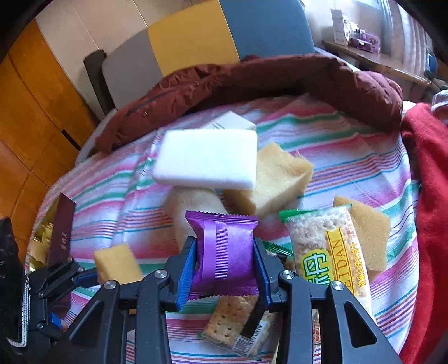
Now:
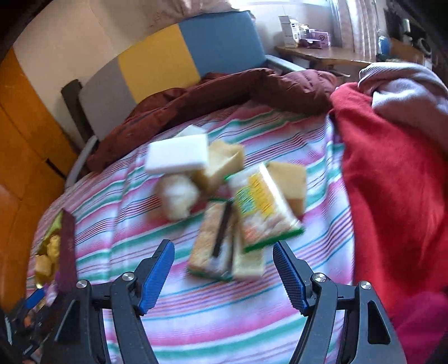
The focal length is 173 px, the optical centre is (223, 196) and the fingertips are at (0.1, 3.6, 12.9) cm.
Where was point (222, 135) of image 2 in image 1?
[272, 134]
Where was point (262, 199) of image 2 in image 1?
[344, 280]
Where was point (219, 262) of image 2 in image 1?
[251, 344]
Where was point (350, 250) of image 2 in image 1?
[402, 338]
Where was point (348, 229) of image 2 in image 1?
[408, 314]
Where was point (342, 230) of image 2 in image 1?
[403, 314]
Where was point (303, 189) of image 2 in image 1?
[384, 255]
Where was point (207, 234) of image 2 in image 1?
[242, 299]
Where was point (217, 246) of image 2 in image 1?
[252, 323]
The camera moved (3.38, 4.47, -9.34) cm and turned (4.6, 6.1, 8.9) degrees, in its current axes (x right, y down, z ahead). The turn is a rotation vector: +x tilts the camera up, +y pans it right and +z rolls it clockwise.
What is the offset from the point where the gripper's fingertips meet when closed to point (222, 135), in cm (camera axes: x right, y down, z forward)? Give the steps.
Match in image 1: (272, 134)
Lens distortion: too large to triangulate
Depth ≈ 33.3 cm
Right of the camera ≈ -0.2 cm
Down from the camera ≈ -12.3 cm
From the fingertips = (right, down, depth) - fingertips = (-0.2, -12.3, 33.3) - (0.1, 3.6, 12.9) = (-0.3, -15.9, 20.4) cm
If I closed now, would that point be between the fingertips? no
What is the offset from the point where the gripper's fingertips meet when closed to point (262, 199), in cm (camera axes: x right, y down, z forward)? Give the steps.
Match in image 1: (344, 280)
Lens distortion: too large to triangulate
Depth ≈ 17.6 cm
Right of the camera = (x - centre x) · depth / focal length = (262 - 223) · 17.6 / 173 = 4.0 cm
Down from the camera = (y - centre y) · depth / focal length = (199 - 196) · 17.6 / 173 = 0.3 cm
From the fingertips = (right, down, depth) - fingertips = (4.0, 0.3, 17.6) - (0.1, 3.6, 12.9) = (3.9, -3.3, 4.7) cm
If I closed now, would that point be between the fingertips? no
